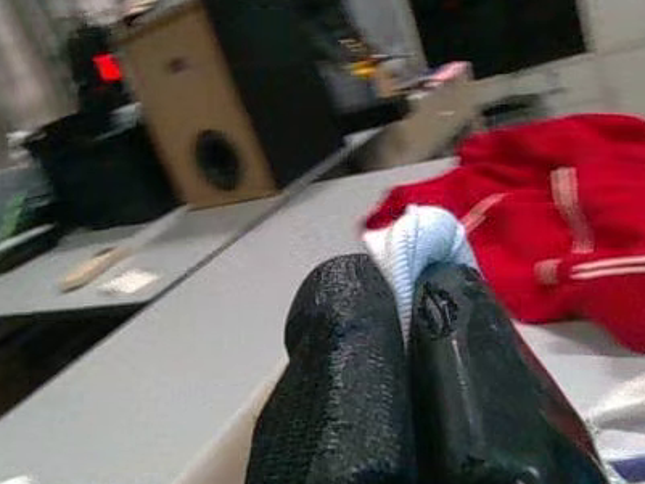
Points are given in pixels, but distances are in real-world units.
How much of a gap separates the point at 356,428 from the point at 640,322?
0.367 metres

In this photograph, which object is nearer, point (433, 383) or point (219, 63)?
point (433, 383)

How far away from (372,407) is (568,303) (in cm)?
38.2

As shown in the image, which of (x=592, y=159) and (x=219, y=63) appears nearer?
(x=592, y=159)

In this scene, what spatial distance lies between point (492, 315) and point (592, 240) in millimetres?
436

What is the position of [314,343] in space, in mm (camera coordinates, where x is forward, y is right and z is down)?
(72, -1, 11)

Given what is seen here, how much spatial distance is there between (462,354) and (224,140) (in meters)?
1.037

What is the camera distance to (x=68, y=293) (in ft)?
3.103

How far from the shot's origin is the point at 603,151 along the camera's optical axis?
524mm

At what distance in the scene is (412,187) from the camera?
0.671m

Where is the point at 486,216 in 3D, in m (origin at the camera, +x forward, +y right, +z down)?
(0.555, 0.141, -0.021)

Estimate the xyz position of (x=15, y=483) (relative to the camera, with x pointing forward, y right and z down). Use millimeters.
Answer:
(478, -224, 177)

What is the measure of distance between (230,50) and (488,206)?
586 millimetres

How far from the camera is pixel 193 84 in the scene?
1.043 meters

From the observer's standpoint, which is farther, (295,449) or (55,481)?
(55,481)

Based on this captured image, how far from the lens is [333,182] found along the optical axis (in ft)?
3.303

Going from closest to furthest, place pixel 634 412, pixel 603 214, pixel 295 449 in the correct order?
pixel 295 449 → pixel 634 412 → pixel 603 214

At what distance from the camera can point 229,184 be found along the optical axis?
1.108 metres

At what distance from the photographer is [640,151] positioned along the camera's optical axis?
1.655 ft

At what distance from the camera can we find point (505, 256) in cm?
50.9

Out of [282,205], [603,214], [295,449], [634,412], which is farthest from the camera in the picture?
[282,205]

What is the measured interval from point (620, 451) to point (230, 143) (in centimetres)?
86.1

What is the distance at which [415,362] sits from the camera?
0.245ft
